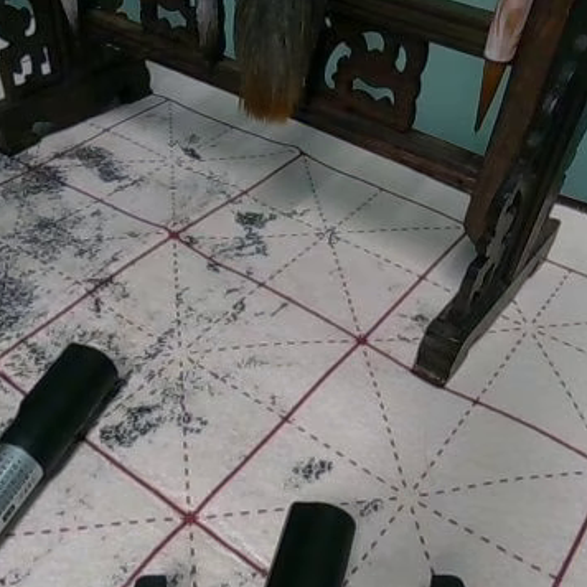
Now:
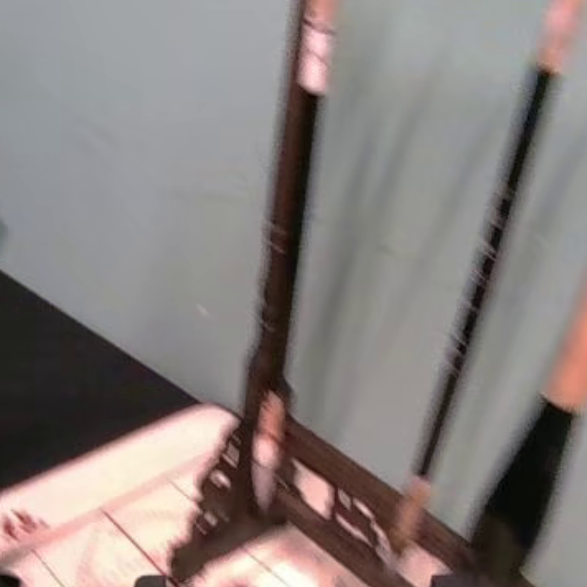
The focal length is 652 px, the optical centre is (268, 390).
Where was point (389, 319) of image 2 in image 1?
out of view
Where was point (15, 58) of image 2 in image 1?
out of view
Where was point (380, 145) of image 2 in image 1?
out of view
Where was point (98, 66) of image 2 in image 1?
out of view
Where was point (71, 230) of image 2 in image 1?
out of view
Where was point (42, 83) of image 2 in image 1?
out of view
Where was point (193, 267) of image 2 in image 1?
out of view
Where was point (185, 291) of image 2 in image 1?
out of view
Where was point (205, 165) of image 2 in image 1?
out of view
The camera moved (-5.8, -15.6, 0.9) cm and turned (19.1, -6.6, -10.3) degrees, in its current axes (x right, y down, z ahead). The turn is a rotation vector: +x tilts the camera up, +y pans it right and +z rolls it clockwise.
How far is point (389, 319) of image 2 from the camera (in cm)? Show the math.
Same point in image 1: out of view, so can't triangulate
Depth by eye ~ 49.2 cm
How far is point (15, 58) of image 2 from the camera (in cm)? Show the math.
Same point in image 1: out of view, so can't triangulate
Depth by eye ~ 65.0 cm
